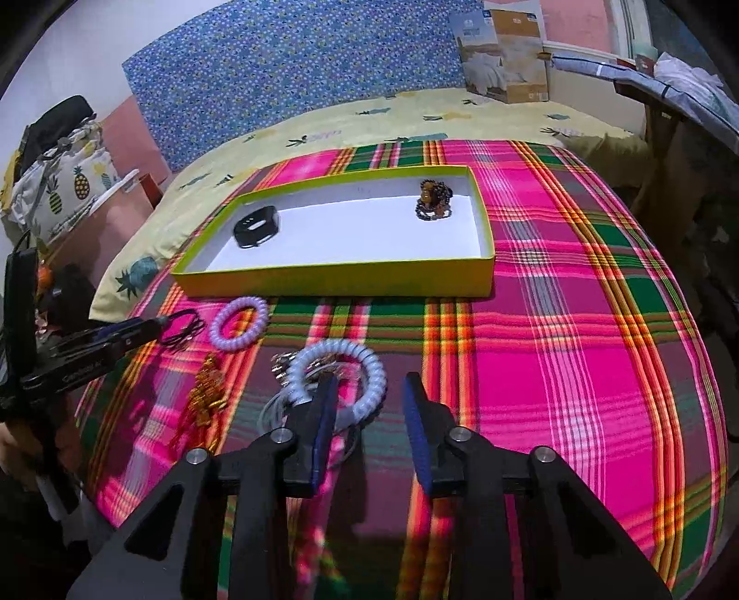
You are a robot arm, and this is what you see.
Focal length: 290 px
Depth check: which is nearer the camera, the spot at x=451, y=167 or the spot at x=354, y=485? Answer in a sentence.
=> Out of the spot at x=451, y=167 and the spot at x=354, y=485, closest to the camera is the spot at x=354, y=485.
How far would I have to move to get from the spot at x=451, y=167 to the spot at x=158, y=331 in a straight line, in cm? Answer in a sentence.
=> In the real scene, the spot at x=451, y=167 and the spot at x=158, y=331 are separated by 31.5 cm, point to point.
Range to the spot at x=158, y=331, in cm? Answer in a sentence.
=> The z-distance from the camera to the spot at x=158, y=331 is 19.9 cm.
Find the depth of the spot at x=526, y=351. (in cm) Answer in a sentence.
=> The distance between the lens and the spot at x=526, y=351 is 14.6 cm.
